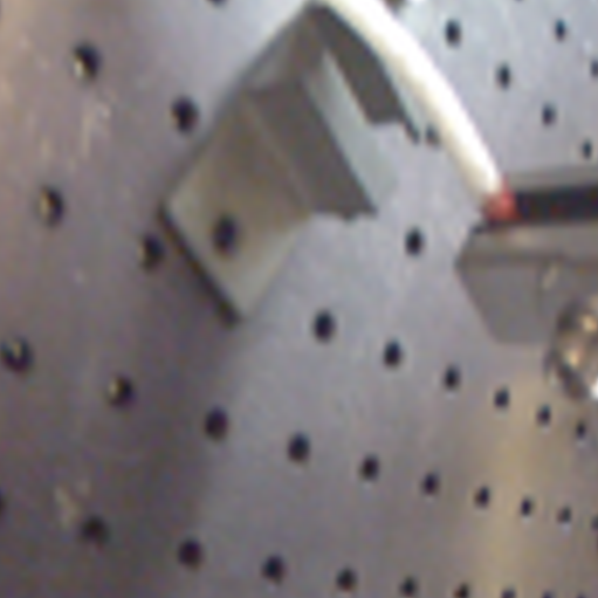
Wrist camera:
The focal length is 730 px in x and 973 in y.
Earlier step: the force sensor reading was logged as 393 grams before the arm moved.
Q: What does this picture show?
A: A bent grey metal piece sits on a metal surface with rows of holes, with a white cable or tube curving past it to a grey block at the right.
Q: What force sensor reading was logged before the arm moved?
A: 393 grams
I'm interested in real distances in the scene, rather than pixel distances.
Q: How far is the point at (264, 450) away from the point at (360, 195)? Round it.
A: ~6 cm
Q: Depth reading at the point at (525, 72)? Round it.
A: ~23 cm
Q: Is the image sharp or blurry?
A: The image is blurry and low in resolution, so edges and fine details look soft.
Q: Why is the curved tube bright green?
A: It isn't green; it's white.
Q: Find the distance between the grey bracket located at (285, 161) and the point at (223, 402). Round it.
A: ~5 cm
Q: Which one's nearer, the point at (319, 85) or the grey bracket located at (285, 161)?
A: The point at (319, 85)
